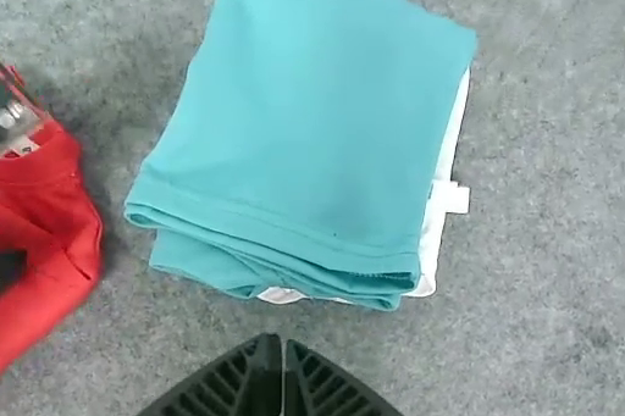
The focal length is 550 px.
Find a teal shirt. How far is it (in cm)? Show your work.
Pixel: (308, 139)
Edges: (179, 97), (469, 200)
Size in the image = √((469 - 179)² + (200 - 97)²) = 308 px
True size ≈ 16.0 cm
Depth = focal length · true size / size in the image = 550 · 16.0 / 308 = 28.6 cm
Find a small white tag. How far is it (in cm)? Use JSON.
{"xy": [449, 198], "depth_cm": 29.4}
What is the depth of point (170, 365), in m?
0.29
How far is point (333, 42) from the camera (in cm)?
29.0
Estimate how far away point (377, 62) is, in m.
0.29
